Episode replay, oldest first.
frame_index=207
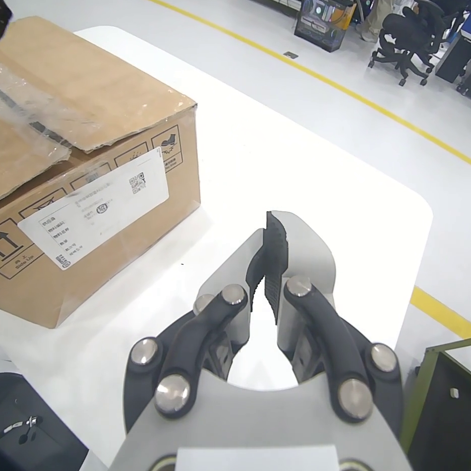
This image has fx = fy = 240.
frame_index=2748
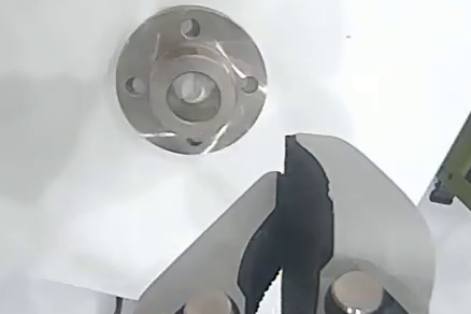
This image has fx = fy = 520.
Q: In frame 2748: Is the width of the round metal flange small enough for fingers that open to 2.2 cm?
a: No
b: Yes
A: a
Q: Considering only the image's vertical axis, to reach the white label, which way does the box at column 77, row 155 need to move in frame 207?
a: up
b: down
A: b
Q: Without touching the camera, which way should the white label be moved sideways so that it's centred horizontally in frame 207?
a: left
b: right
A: b
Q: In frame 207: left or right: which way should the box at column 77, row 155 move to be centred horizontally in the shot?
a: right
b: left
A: a
